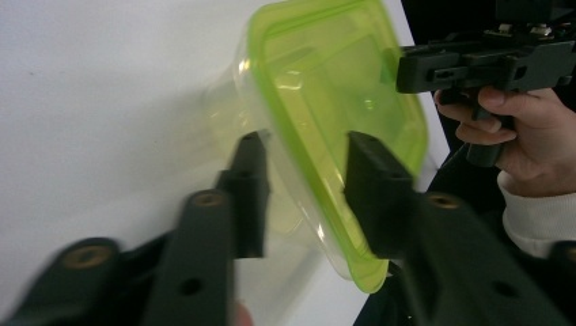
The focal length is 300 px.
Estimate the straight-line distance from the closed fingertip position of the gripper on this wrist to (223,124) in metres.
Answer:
0.05

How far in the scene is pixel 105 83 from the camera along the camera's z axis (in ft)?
0.34

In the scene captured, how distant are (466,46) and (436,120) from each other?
24.0cm

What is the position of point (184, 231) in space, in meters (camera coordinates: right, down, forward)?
(-0.023, 0.015, 0.064)

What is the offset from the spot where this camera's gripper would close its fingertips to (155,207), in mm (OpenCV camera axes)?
(-54, 21, 1)

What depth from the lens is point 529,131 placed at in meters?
0.24

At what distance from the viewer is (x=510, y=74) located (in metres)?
0.20

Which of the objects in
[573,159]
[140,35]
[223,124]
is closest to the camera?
[140,35]

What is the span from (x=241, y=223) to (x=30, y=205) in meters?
0.06

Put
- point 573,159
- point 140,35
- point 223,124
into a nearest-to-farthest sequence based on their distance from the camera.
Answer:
1. point 140,35
2. point 223,124
3. point 573,159

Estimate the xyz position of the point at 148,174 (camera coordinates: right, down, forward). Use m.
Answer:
(-0.052, 0.004, 0.110)

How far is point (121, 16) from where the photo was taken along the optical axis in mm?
114

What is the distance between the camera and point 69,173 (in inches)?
3.59

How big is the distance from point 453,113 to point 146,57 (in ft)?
0.81

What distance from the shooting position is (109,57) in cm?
10.7

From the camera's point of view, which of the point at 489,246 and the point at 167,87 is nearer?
the point at 489,246

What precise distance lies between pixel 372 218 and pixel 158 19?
0.12 m

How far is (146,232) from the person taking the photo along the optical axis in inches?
4.11

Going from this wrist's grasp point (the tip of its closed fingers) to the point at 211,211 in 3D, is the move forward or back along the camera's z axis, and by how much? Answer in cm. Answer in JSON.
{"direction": "back", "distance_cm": 3.7}

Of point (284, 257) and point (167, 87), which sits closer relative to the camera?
point (167, 87)

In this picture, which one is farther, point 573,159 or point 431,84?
point 573,159

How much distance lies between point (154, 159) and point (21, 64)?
4.7 centimetres

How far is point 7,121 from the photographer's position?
8.2 cm

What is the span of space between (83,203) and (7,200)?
0.02 m

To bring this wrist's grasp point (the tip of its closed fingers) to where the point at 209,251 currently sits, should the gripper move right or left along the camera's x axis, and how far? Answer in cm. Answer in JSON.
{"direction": "left", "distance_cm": 2.0}

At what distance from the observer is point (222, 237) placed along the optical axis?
6.2cm

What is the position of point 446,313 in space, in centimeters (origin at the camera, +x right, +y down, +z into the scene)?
(3.2, 3.0, 5.8)
